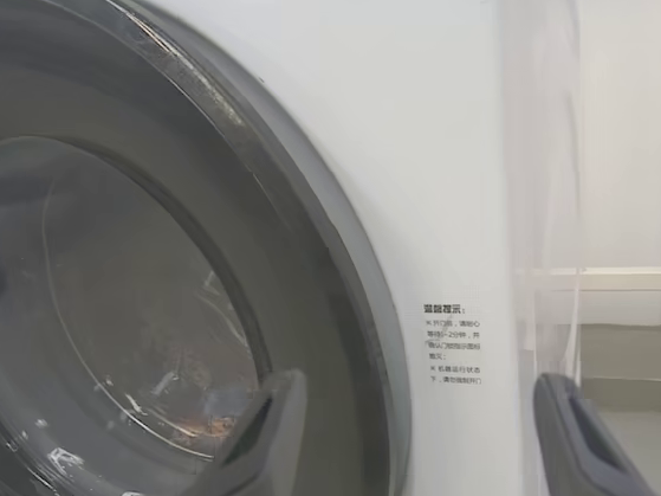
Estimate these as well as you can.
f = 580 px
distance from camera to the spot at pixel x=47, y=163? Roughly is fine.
45 cm
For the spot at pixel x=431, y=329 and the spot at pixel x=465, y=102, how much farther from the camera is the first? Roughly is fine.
4 cm
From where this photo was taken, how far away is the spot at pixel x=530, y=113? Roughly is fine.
29 cm
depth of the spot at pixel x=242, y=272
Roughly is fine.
30 cm
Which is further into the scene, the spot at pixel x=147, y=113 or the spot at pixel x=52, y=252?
the spot at pixel x=52, y=252
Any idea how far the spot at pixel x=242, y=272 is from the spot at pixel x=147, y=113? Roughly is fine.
9 cm
